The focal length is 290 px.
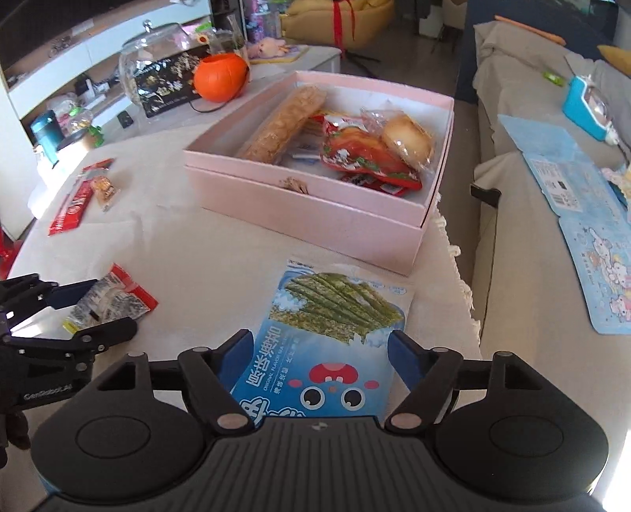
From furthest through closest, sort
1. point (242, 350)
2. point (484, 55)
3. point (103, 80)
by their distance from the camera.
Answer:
point (103, 80)
point (484, 55)
point (242, 350)

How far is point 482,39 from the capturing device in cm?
108.1

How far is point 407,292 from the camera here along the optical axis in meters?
0.20

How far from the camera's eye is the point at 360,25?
134.4 cm

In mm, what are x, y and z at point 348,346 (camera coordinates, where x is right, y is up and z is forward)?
(19, -52, 183)

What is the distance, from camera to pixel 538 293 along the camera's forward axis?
12.12 inches

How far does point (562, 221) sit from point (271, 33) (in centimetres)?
333.3

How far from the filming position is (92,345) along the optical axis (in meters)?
0.15

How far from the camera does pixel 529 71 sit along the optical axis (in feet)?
2.89

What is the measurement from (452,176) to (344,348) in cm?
113.1

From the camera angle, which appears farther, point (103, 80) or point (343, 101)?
point (103, 80)

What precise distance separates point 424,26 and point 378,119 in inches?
158.66

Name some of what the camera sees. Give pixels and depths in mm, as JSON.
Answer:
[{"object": "open pink box", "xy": [316, 205], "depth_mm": 193}, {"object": "blue seaweed snack bag", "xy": [327, 339], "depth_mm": 187}]

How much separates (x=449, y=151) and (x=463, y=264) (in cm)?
64.8

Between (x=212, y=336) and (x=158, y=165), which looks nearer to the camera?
(x=212, y=336)

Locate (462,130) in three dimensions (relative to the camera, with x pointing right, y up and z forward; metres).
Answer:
(0.755, 0.707, 1.309)

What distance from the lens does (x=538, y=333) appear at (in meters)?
0.27

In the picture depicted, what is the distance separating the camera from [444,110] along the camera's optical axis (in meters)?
0.27
